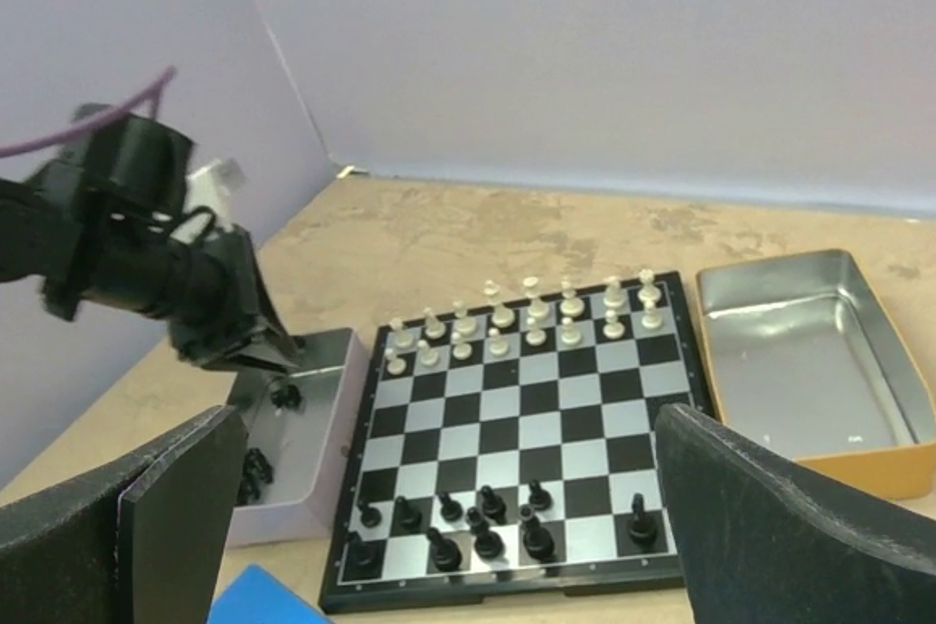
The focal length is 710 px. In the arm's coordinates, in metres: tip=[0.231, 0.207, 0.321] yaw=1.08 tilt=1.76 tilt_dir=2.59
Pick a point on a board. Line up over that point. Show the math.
Board: at (535, 415)
Going straight down, the gripper lands: below the picture
Error right in the picture ≈ -0.026 m
Error up in the picture ≈ 0.273 m
Picture right, in the arm's axes = (cos(yaw), sin(yaw)) = (cos(1.08), sin(1.08)) = (0.471, 0.882)
Picture up, in the arm's axes = (-sin(yaw), cos(yaw)) = (-0.882, 0.471)
Move = error right * picture right + error up * picture up = -0.026 * (0.471, 0.882) + 0.273 * (-0.882, 0.471) = (-0.253, 0.106) m
Target = tip + move = (0.231, 0.207) + (-0.253, 0.106) = (-0.022, 0.313) m
Distance to move = sqrt((-0.253)^2 + 0.106^2) = 0.274 m
Lined up before moving (within 0.02 m)? 0.274 >= 0.02, so no
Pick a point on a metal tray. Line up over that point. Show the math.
Metal tray: at (816, 380)
Going straight down, the gripper lands: below the picture
Error right in the picture ≈ 0.176 m
Error up in the picture ≈ 0.264 m
Picture right, in the arm's axes = (cos(yaw), sin(yaw)) = (cos(1.08), sin(1.08)) = (0.471, 0.882)
Picture up, in the arm's axes = (-sin(yaw), cos(yaw)) = (-0.882, 0.471)
Move = error right * picture right + error up * picture up = 0.176 * (0.471, 0.882) + 0.264 * (-0.882, 0.471) = (-0.150, 0.280) m
Target = tip + move = (0.231, 0.207) + (-0.150, 0.280) = (0.081, 0.487) m
Distance to move = sqrt((-0.150)^2 + 0.280^2) = 0.318 m
Lined up before moving (within 0.02 m)? 0.318 >= 0.02, so no
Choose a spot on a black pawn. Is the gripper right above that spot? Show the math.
Black pawn: at (444, 550)
Going straight down, the gripper lands: below the picture
Error right in the picture ≈ -0.096 m
Error up in the picture ≈ 0.167 m
Picture right, in the arm's axes = (cos(yaw), sin(yaw)) = (cos(1.08), sin(1.08)) = (0.471, 0.882)
Picture up, in the arm's axes = (-sin(yaw), cos(yaw)) = (-0.882, 0.471)
Move = error right * picture right + error up * picture up = -0.096 * (0.471, 0.882) + 0.167 * (-0.882, 0.471) = (-0.193, -0.006) m
Target = tip + move = (0.231, 0.207) + (-0.193, -0.006) = (0.038, 0.201) m
Distance to move = sqrt((-0.193)^2 + (-0.006)^2) = 0.193 m
Lined up (within 0.02 m)? 0.193 >= 0.02, so no
